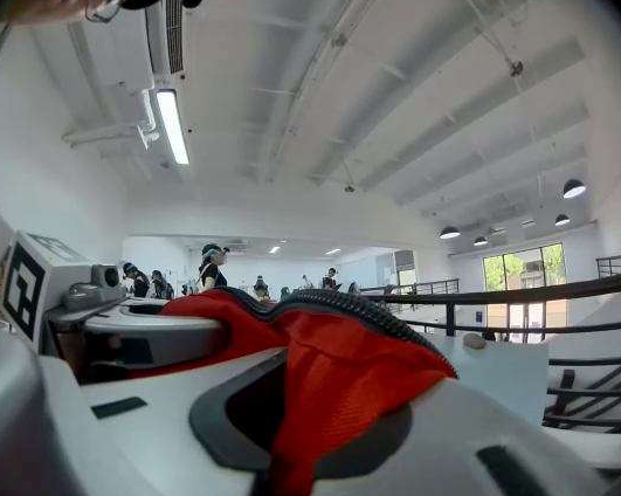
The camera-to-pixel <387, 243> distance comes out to 16.8 feet.
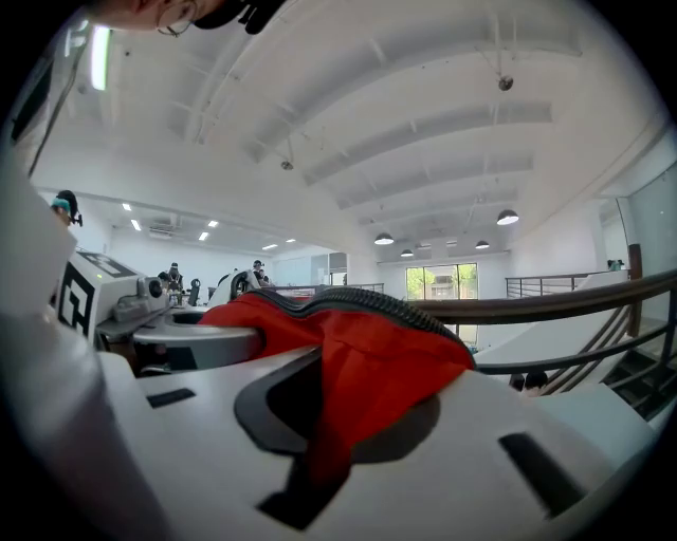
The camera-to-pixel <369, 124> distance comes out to 7.4 feet.
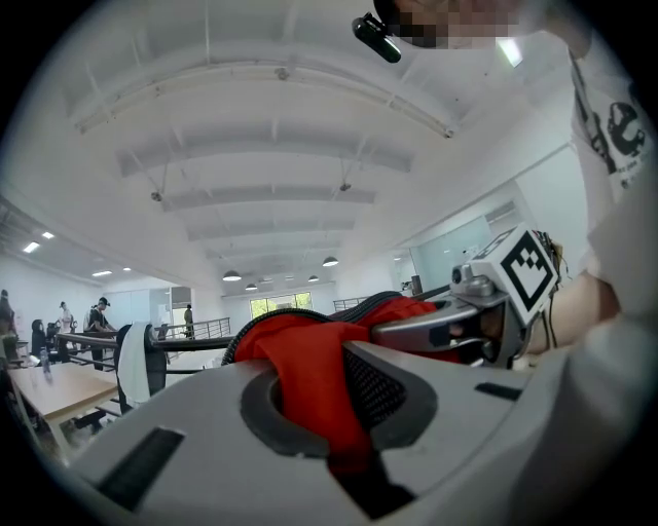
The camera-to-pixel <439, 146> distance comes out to 7.2 feet.
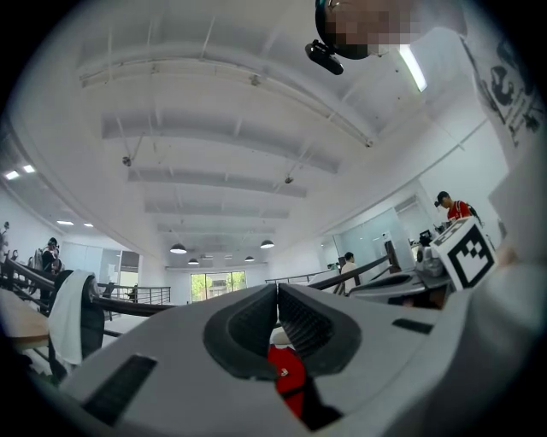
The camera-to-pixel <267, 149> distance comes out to 8.4 feet.
